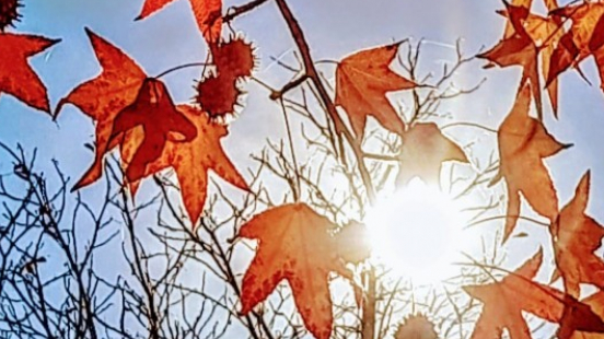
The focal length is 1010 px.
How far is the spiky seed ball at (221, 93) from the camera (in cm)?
96.8
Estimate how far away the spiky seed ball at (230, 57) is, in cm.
96.5
